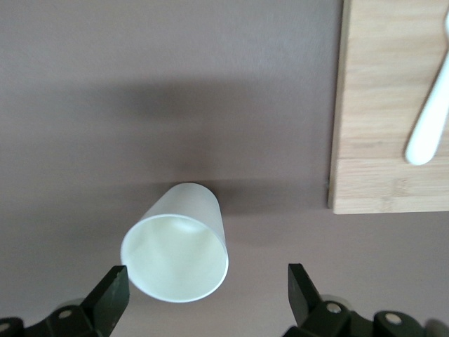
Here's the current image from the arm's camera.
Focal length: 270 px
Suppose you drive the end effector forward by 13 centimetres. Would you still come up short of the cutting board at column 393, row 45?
no
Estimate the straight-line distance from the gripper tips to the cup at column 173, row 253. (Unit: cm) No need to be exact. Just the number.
8
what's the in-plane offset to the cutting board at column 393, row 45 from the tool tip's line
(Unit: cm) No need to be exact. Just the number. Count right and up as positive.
(14, 15)
